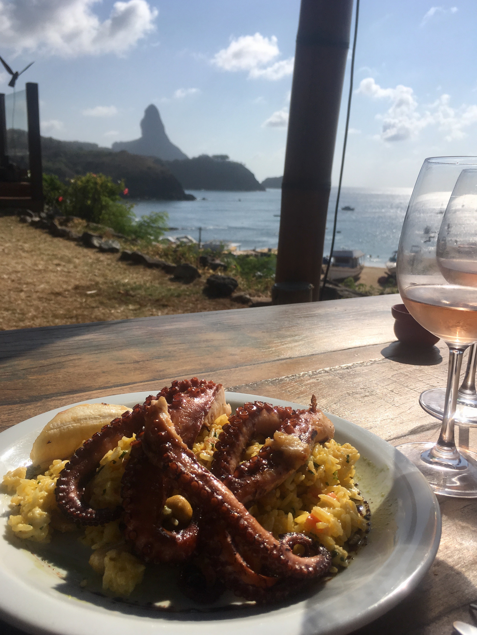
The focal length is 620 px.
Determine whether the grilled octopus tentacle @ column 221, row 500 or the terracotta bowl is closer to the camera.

the grilled octopus tentacle

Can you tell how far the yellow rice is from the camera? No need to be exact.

365 mm

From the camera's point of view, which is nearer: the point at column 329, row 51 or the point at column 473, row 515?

the point at column 473, row 515

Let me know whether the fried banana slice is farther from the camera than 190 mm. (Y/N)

Y

